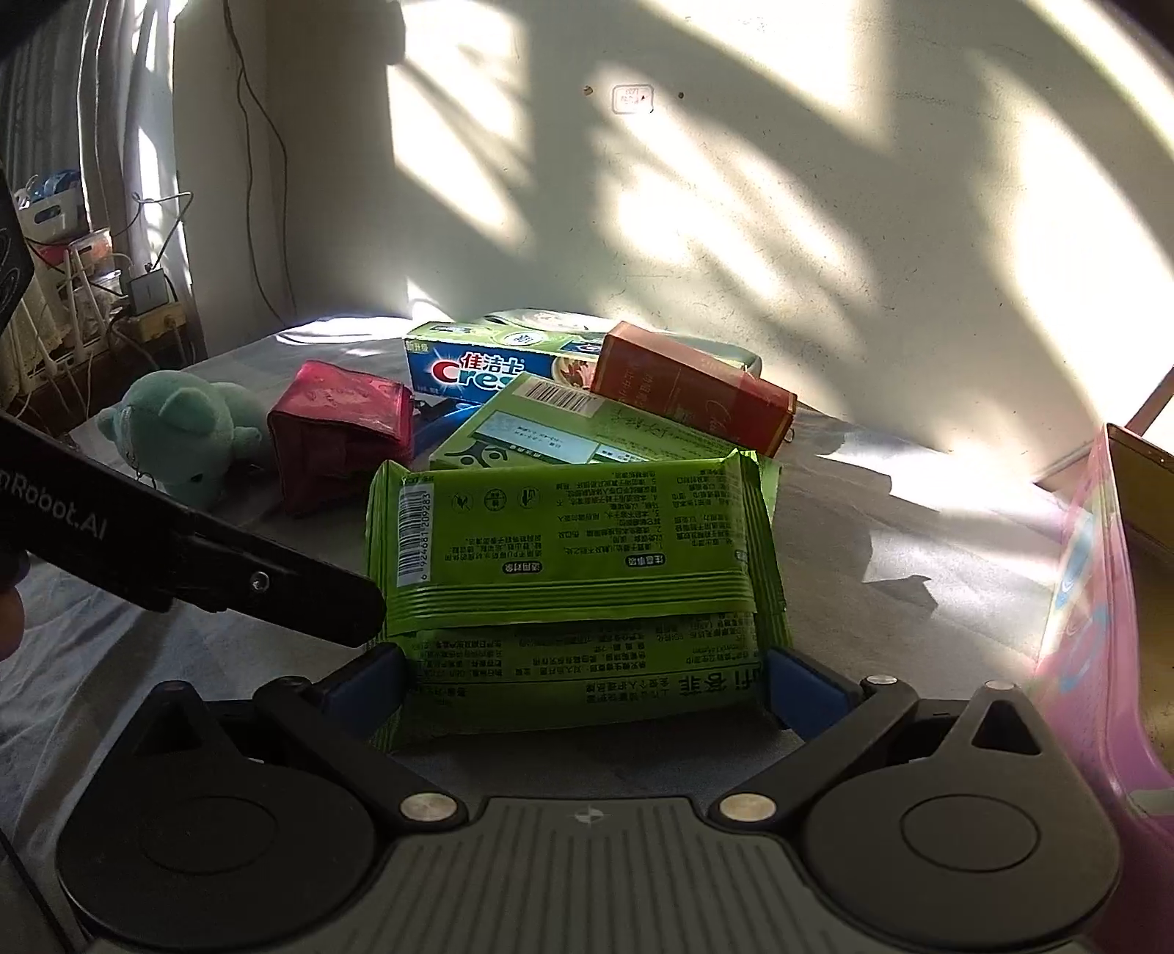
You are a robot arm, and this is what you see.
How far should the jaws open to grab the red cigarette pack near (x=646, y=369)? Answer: Around 3.2 centimeters
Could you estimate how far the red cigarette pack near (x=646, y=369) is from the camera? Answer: Around 22.8 centimeters
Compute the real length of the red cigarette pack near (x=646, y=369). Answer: Around 8.8 centimeters
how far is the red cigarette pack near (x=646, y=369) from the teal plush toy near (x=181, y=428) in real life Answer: Around 21.3 centimeters
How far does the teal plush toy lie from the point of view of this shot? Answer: Around 19.2 centimeters
